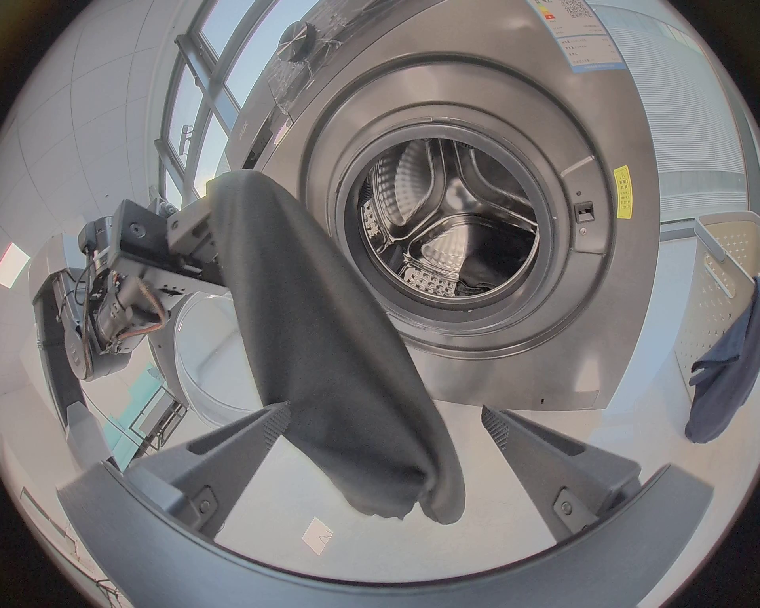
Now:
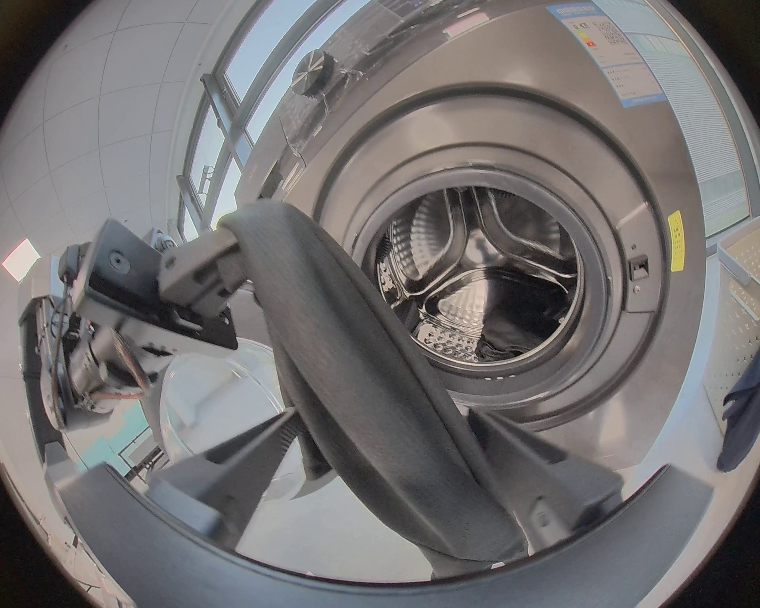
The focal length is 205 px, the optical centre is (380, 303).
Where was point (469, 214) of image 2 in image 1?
[449, 164]
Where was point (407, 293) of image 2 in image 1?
[392, 238]
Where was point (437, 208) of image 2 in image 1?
[423, 158]
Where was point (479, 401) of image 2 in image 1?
[449, 328]
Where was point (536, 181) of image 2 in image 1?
[488, 134]
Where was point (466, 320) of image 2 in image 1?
[448, 264]
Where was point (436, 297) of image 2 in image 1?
[419, 241]
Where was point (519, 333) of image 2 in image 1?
[489, 273]
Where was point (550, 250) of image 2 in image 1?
[526, 201]
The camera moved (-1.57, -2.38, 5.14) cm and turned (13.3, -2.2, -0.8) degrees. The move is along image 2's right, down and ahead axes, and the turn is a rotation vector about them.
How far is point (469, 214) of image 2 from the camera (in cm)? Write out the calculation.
Same point in image 1: (449, 164)
Lens distortion: too large to triangulate
Depth ≈ 41.3 cm
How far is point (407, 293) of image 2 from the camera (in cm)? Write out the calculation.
Same point in image 1: (392, 238)
Lens distortion: small
Corrected for the turn = (392, 238) rotated by (-13.3, 2.2, 0.8) degrees = (400, 288)
Shift in x = 400 − 407 = -7 px, too small to triangulate
Depth ≈ 61.2 cm
